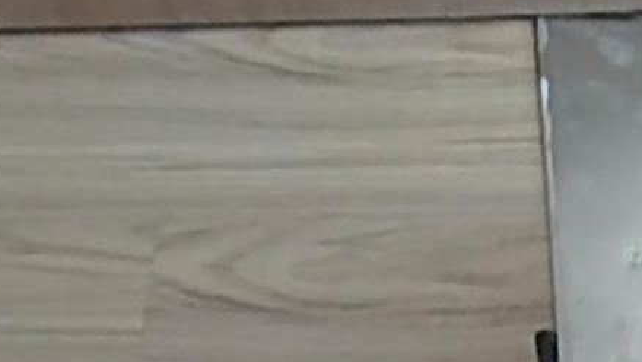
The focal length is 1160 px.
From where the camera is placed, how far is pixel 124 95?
0.666 metres

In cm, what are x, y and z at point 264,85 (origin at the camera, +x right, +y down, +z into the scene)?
(-3.1, -5.4, 65.7)

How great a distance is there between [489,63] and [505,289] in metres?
0.133

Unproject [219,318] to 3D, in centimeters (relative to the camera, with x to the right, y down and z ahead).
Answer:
(-5.1, 7.0, 60.3)

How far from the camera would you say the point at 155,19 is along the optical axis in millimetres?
660

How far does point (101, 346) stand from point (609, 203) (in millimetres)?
271

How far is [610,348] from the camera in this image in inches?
22.51

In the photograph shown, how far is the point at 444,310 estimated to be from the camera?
59.2 cm

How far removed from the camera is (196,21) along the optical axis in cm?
66.0

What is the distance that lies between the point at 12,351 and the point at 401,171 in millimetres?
217

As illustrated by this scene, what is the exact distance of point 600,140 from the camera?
2.024 ft

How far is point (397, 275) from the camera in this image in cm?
60.4

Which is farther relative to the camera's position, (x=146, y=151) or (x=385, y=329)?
(x=146, y=151)

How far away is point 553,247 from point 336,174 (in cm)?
12.4

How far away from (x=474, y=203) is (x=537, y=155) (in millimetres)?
44

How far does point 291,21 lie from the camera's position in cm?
65.6

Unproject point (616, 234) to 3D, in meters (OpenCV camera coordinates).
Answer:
(0.155, 0.028, 0.597)

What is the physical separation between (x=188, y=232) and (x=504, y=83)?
189 millimetres

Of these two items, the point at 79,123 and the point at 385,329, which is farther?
the point at 79,123

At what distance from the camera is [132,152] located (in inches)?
25.66
